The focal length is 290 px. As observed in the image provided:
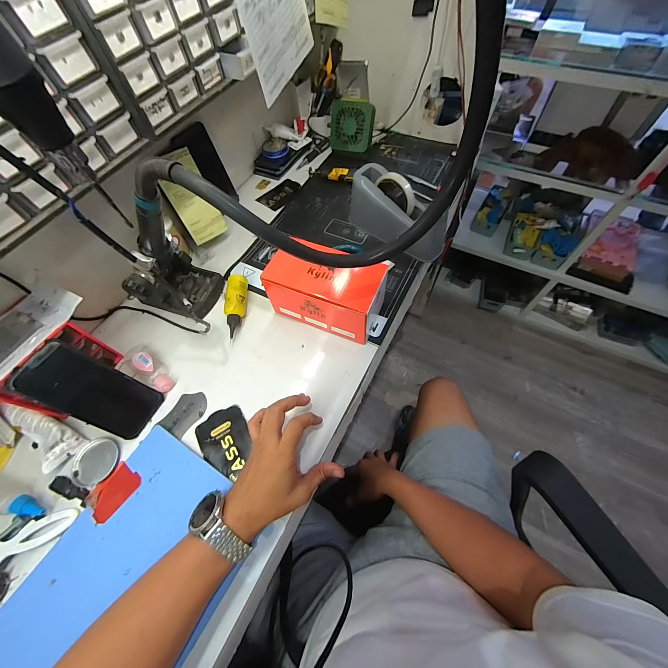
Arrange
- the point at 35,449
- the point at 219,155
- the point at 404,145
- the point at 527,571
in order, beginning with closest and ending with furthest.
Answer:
the point at 527,571, the point at 35,449, the point at 219,155, the point at 404,145

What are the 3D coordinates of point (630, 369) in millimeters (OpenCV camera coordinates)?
(1189, 143, 1171)

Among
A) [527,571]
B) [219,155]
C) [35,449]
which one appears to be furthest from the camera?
[219,155]

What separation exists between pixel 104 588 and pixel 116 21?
65.0 cm

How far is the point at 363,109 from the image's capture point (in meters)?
0.653

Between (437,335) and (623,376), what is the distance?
74.5 cm

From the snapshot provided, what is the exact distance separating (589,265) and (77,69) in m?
1.439

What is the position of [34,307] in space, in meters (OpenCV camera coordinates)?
(-0.421, -0.038, 0.410)

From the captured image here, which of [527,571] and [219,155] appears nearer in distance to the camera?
[527,571]

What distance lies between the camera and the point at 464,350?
1243 mm

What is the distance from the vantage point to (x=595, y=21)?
91.7cm

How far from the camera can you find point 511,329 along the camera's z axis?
131.1 centimetres

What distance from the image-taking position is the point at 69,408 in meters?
0.398

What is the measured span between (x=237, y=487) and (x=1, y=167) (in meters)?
0.411

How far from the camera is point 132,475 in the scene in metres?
0.407

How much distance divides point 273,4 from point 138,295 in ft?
1.343

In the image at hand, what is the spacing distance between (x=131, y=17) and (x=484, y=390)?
134.4cm

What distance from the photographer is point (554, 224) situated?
1090 mm

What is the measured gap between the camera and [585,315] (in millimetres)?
1234

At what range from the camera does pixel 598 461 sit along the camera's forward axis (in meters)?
1.059

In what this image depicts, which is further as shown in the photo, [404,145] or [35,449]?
[404,145]

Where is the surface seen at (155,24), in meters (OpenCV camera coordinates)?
(-0.210, -0.365, 0.344)

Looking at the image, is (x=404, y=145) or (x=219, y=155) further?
(x=404, y=145)
